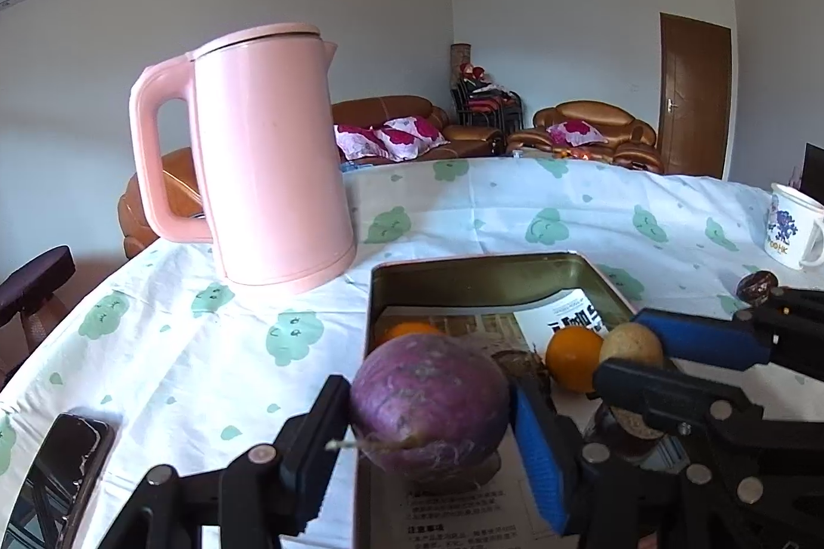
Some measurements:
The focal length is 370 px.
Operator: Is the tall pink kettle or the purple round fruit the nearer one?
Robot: the purple round fruit
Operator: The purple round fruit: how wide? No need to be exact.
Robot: 5 cm
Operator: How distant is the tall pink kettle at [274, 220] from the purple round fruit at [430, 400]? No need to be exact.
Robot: 24 cm
